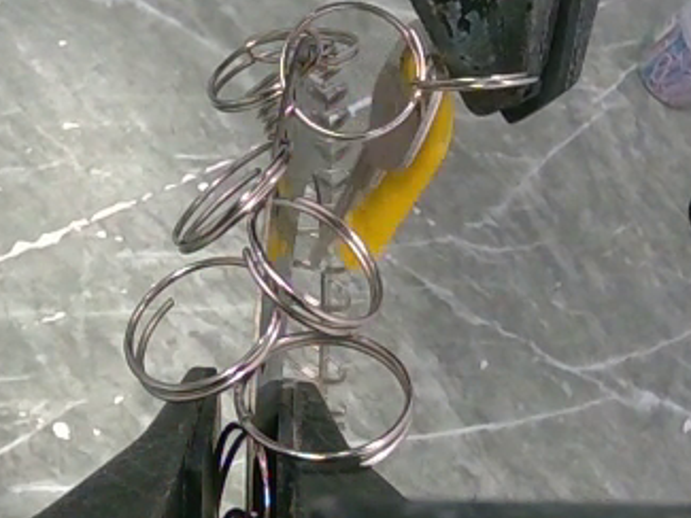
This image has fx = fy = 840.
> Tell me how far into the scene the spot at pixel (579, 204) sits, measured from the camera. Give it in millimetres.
approximately 529 mm
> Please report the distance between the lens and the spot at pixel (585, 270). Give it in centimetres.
approximately 51.4 cm
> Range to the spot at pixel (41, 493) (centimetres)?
approximately 35.4 cm
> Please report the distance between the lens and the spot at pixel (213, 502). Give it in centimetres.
approximately 11.4 cm
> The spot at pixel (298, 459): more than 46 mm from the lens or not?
yes
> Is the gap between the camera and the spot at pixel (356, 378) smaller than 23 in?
yes
